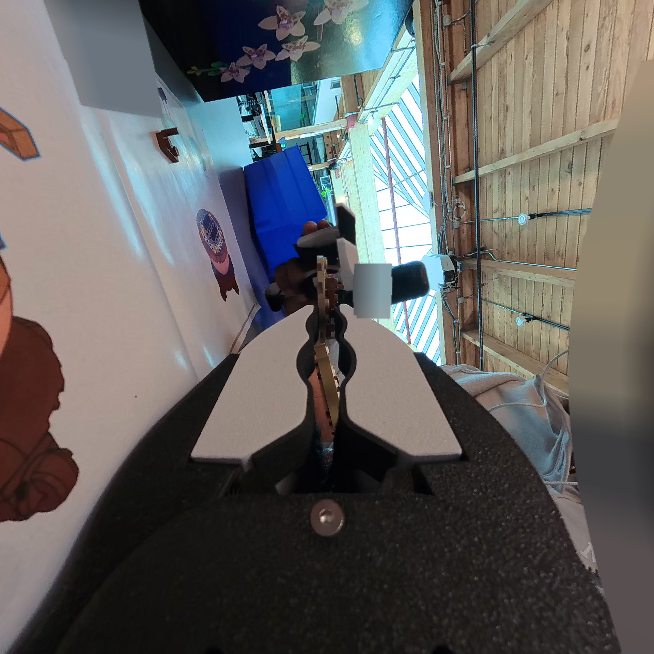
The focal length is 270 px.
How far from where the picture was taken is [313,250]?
0.907ft

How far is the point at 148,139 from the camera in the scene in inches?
5.38

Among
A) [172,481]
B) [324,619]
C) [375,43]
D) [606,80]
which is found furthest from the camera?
[606,80]

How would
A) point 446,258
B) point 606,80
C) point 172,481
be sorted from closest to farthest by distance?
point 172,481 → point 606,80 → point 446,258

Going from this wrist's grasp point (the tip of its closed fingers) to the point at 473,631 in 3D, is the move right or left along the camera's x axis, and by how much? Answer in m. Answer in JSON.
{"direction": "right", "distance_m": 0.020}

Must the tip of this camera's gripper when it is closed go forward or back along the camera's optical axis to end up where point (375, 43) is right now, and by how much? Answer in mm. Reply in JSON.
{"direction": "forward", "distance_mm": 101}

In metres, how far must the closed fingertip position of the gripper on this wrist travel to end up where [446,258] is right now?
4.169

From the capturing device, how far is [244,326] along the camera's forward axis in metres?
0.231

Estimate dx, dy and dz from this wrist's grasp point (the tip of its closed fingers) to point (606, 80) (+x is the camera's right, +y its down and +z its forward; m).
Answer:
(2.269, -1.992, 2.087)

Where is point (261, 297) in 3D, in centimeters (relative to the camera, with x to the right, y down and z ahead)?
(-8.4, -3.8, 35.0)

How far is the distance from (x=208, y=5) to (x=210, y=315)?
19.8cm

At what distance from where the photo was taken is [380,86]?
16.210 feet

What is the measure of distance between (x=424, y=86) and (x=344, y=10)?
4.822 meters

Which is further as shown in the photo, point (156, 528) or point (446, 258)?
point (446, 258)

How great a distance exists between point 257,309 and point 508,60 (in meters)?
4.539

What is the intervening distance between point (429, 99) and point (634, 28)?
2.180 metres

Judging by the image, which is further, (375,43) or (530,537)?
(375,43)

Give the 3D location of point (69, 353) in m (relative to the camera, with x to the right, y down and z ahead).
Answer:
(-0.058, 0.006, 0.061)

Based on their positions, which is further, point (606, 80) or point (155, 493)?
point (606, 80)

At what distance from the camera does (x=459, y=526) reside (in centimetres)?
4.8

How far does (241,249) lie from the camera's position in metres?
0.300

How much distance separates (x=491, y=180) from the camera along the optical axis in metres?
3.662

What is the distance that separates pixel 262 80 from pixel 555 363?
4182 millimetres

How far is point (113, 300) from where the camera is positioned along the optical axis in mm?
77

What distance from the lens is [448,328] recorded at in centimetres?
465.7

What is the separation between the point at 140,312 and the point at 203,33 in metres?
0.232

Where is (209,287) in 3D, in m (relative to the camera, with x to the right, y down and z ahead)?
(-0.074, -0.025, 0.173)
